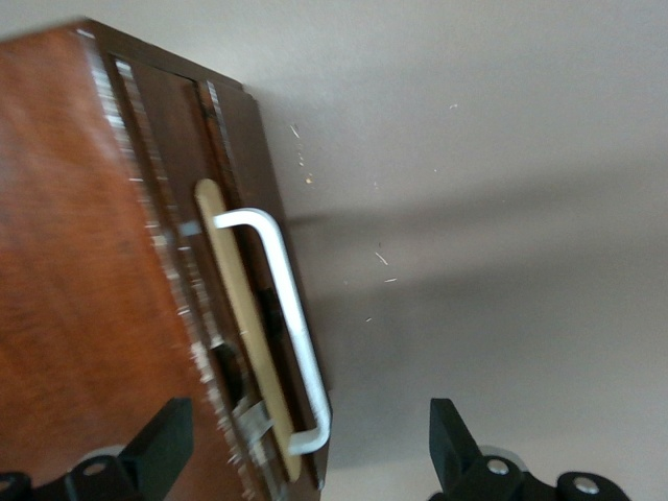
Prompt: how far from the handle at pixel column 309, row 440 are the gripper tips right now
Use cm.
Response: 10.9 centimetres

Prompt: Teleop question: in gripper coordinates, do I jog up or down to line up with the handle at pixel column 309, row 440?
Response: down

